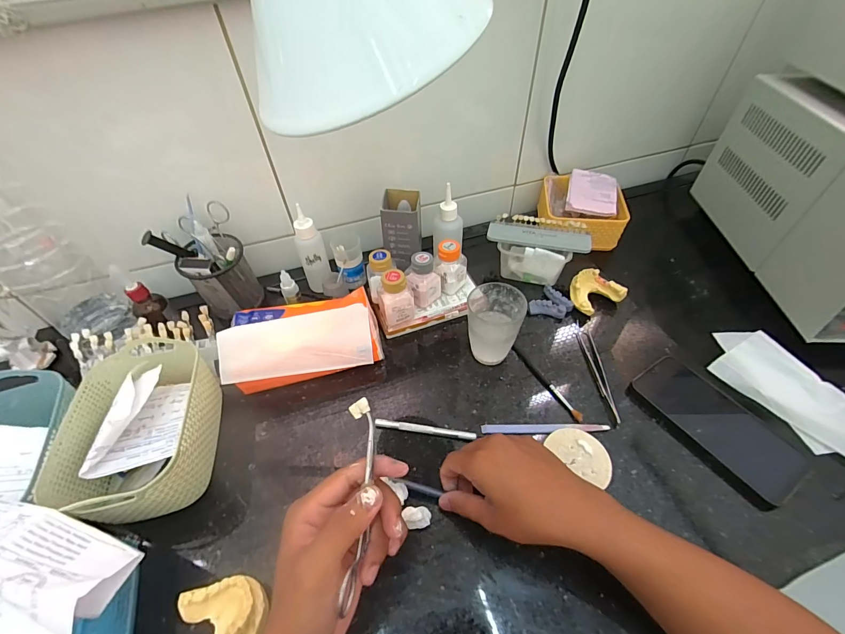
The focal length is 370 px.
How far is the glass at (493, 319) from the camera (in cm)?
46.0
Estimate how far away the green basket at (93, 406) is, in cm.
39.8
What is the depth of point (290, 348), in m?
0.43
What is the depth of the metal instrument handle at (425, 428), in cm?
41.8
